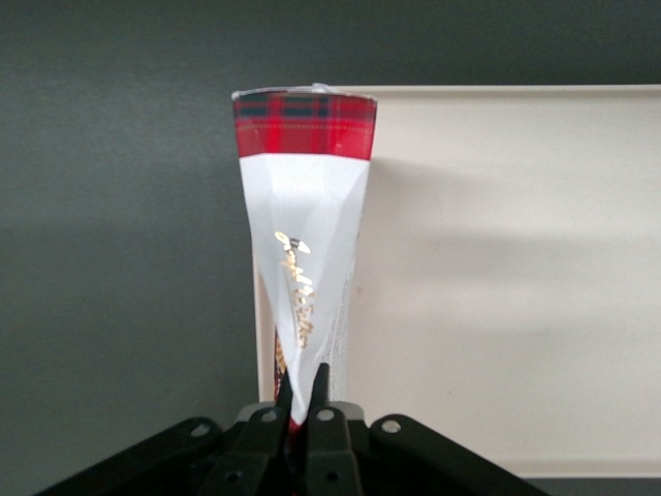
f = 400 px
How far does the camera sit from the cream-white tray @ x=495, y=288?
Approximately 27 centimetres.
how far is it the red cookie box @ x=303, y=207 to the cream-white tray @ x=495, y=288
Approximately 19 centimetres.
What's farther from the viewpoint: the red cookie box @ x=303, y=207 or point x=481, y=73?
Point x=481, y=73.
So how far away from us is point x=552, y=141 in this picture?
Approximately 26 centimetres.
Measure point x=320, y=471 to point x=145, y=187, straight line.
Approximately 23 centimetres.
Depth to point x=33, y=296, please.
Approximately 27 centimetres.
